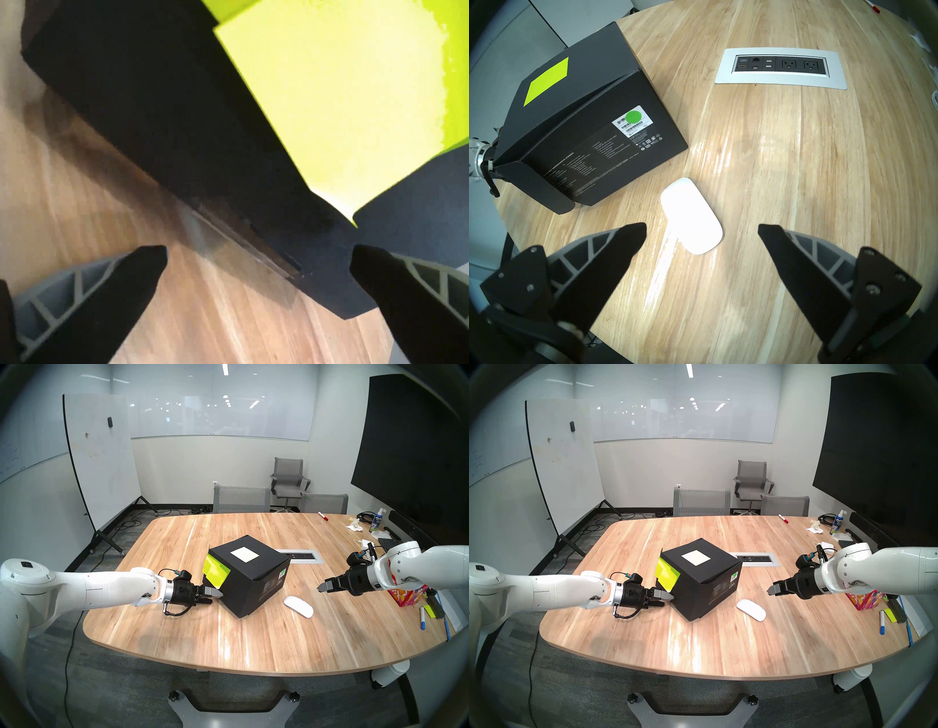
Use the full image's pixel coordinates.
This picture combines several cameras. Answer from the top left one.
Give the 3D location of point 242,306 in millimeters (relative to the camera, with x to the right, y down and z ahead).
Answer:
(4, 72, 159)

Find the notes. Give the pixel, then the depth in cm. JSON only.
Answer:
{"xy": [355, 71], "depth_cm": 7.0}

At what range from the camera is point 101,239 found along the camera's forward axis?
11.2cm

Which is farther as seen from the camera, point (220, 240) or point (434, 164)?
point (220, 240)

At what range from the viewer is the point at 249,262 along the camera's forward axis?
17.5 centimetres

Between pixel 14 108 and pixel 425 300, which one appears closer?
pixel 425 300

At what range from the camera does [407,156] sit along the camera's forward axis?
90mm

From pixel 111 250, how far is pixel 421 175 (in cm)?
12.8

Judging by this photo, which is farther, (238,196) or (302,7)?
(238,196)

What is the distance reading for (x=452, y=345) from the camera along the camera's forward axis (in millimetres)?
55

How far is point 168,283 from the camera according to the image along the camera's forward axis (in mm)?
128

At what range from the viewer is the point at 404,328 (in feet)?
0.246

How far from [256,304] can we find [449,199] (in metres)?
0.121

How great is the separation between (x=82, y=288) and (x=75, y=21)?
71mm

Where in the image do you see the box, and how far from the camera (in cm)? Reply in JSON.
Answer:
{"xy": [137, 71], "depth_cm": 7.6}

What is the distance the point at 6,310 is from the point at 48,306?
0.058 ft

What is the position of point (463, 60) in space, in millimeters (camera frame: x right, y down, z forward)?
(71, -38, 72)

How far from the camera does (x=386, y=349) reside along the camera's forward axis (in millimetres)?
328

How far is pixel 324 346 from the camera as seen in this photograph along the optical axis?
213mm
